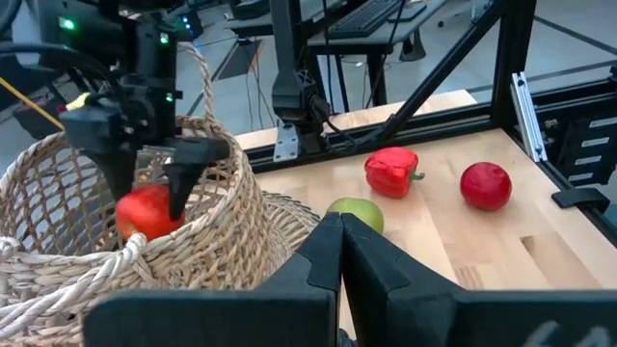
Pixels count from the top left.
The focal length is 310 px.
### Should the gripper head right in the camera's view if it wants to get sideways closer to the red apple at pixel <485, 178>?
yes

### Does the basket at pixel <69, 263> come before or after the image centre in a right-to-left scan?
after

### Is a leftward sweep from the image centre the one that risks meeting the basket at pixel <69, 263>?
yes

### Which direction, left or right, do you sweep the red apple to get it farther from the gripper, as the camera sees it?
right

